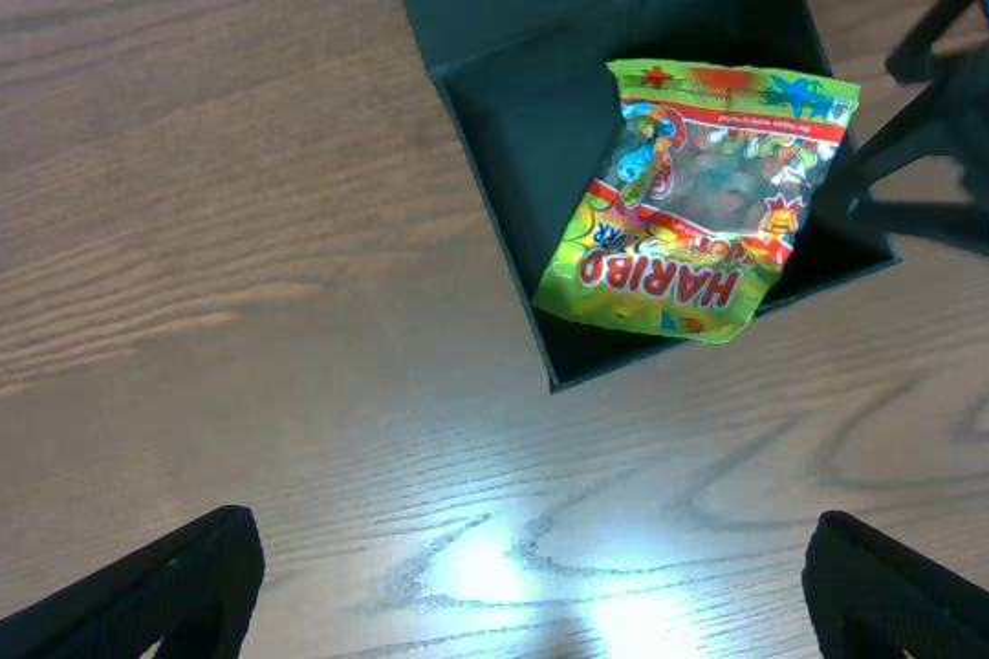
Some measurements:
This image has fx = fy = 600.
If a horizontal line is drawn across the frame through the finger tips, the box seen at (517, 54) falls above it.
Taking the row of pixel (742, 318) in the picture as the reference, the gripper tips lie below it.
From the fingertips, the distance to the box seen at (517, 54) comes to 30 cm.
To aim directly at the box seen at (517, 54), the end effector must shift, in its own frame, up.
